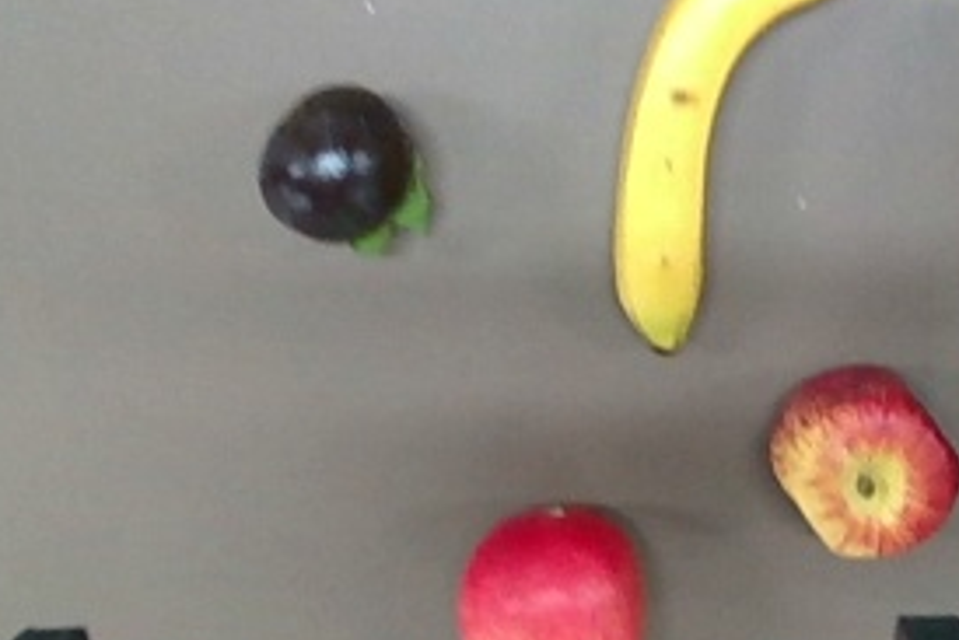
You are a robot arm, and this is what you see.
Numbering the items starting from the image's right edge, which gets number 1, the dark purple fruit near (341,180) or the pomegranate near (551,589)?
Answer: the pomegranate
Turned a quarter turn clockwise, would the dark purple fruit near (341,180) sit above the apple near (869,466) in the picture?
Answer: yes
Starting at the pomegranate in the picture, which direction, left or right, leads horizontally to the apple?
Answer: right
